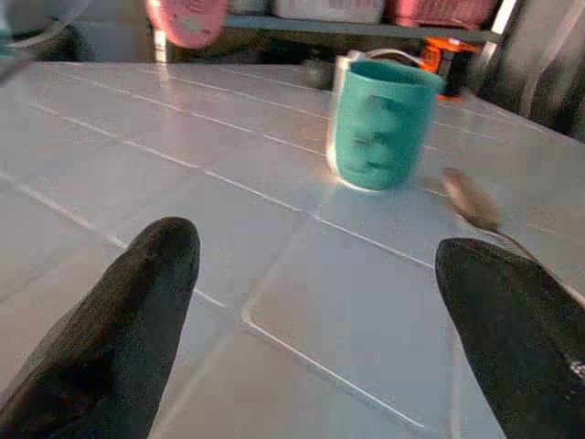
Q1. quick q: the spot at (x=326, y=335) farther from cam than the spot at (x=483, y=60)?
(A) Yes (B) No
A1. B

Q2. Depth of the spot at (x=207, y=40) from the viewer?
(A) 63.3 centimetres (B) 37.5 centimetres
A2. A

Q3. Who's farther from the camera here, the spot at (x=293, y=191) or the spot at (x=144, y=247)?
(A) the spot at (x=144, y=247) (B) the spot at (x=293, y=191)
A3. B

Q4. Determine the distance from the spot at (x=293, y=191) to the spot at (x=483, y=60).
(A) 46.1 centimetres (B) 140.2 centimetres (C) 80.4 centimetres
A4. C

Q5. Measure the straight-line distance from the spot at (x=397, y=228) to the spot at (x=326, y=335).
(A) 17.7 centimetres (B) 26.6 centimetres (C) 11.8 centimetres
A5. C

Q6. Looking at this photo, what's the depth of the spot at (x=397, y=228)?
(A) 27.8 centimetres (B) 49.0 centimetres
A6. A

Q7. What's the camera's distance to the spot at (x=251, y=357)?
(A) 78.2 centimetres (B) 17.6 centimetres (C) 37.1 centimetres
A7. B

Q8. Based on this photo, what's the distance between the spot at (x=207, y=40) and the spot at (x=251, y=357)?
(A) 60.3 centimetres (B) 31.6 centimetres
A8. A

